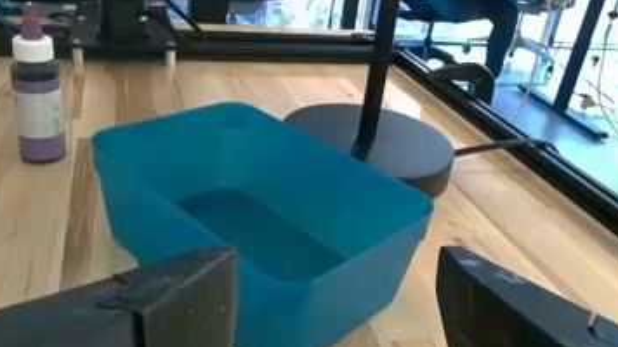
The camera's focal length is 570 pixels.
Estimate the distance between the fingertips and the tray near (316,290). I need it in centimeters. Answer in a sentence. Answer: The gap from the gripper tips to the tray near (316,290) is around 13.9 centimeters.
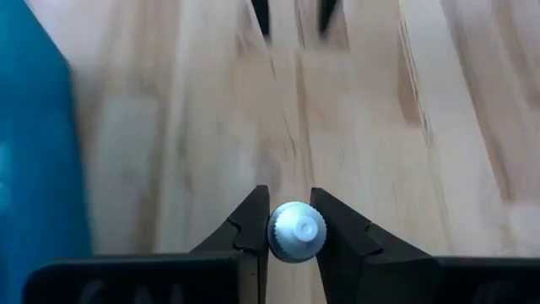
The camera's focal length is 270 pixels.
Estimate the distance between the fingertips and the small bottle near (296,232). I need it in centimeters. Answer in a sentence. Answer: The gap from the gripper tips to the small bottle near (296,232) is around 3.3 centimeters.
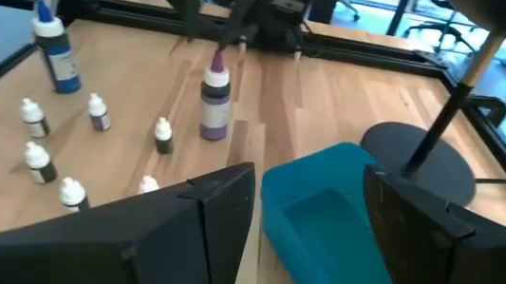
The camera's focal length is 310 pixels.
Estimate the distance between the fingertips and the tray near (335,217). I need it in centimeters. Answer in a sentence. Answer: The gap from the gripper tips to the tray near (335,217) is around 24.3 centimeters.
